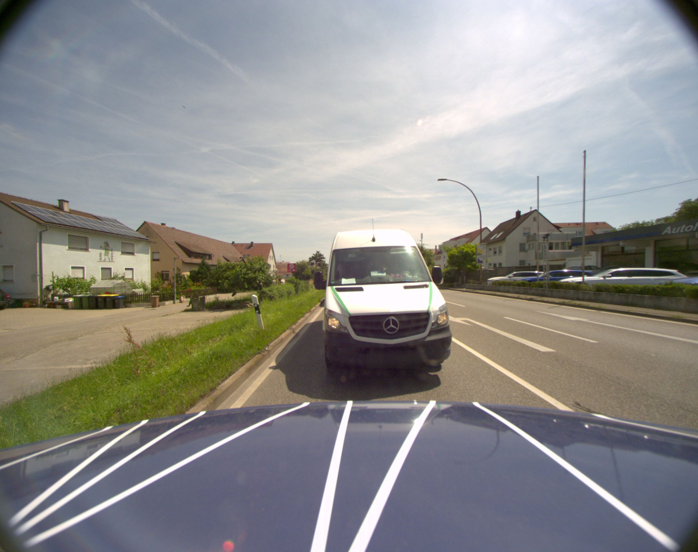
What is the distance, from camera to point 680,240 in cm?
1714

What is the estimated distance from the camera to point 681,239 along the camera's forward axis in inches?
662

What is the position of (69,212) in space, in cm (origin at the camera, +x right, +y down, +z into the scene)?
(-2762, -652, 2411)

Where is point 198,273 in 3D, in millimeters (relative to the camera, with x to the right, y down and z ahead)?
(-21875, -722, 35309)

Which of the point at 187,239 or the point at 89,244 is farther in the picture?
the point at 187,239

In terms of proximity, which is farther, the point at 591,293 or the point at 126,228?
the point at 126,228

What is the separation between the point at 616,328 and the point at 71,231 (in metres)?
35.3

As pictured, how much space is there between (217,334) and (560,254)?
1882 inches

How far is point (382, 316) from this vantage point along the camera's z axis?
330 cm

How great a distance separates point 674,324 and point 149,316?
23.4m

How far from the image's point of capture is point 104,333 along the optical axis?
10.7 meters

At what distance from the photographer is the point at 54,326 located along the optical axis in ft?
42.4

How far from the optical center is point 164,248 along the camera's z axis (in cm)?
3545

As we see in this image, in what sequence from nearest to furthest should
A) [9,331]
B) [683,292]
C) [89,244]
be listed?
[683,292], [9,331], [89,244]

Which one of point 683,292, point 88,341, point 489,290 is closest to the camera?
point 683,292

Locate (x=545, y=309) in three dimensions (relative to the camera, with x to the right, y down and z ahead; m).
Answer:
(8.36, 1.31, 10.50)

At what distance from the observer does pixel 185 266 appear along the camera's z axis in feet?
119

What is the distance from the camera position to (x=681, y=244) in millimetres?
17035

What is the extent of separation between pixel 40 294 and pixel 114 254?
23.4 feet

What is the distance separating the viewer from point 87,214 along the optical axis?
2656cm

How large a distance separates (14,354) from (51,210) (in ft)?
78.8

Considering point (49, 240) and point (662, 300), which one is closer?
point (662, 300)

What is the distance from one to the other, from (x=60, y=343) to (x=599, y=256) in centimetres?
3595
